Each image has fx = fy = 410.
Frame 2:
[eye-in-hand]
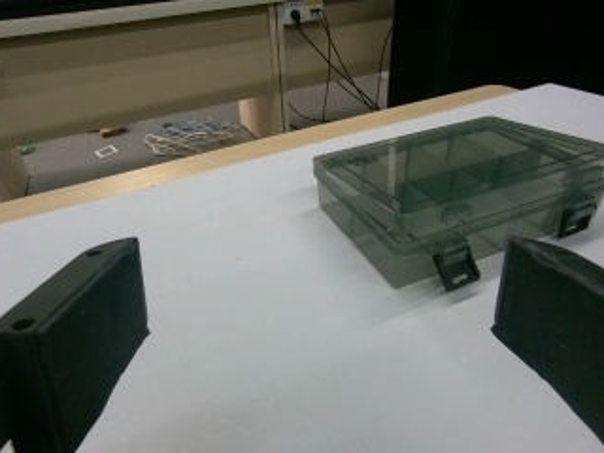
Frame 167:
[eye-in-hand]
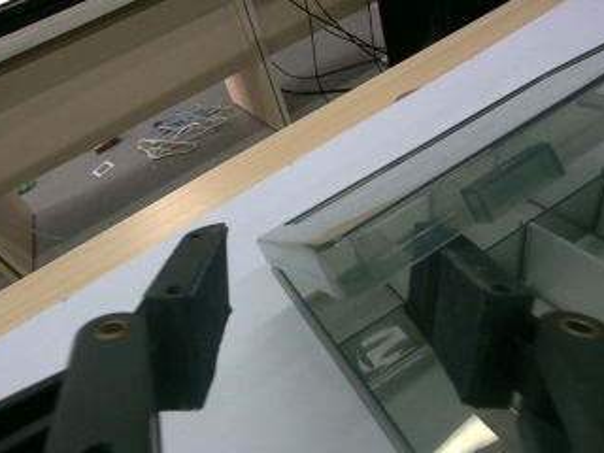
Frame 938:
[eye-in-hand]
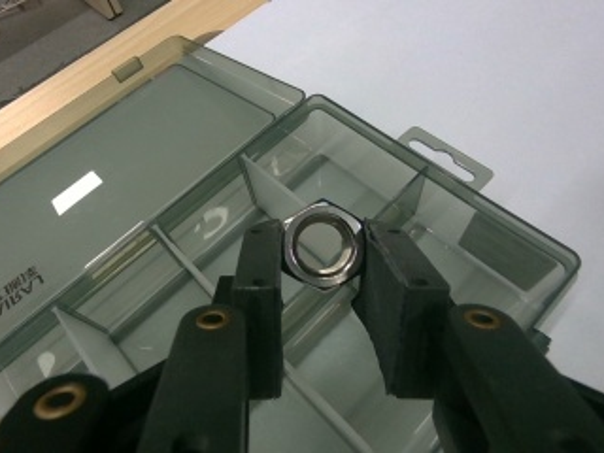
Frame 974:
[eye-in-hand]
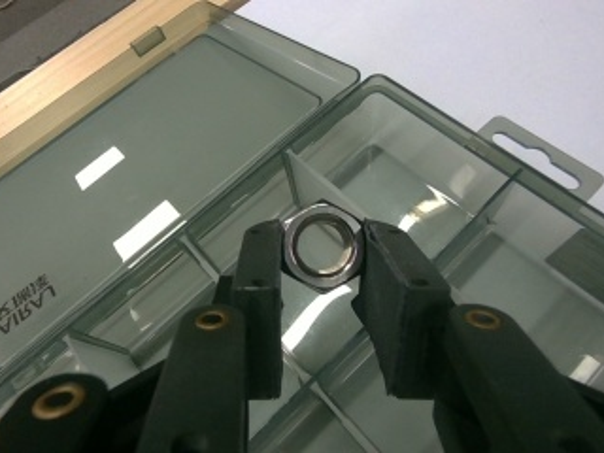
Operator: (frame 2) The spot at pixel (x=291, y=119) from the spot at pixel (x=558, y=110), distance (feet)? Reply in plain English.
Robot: Straight-line distance, the spot at pixel (x=291, y=119) to the spot at pixel (x=558, y=110): 6.2 ft.
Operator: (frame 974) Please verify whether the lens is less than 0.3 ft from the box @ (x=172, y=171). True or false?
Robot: false
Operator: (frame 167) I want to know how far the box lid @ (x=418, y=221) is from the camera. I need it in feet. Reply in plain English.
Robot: The box lid @ (x=418, y=221) lies at roughly 0.3 ft from the camera.
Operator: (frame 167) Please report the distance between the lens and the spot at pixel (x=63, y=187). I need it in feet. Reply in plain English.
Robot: The spot at pixel (x=63, y=187) sits 6.8 ft from the camera.
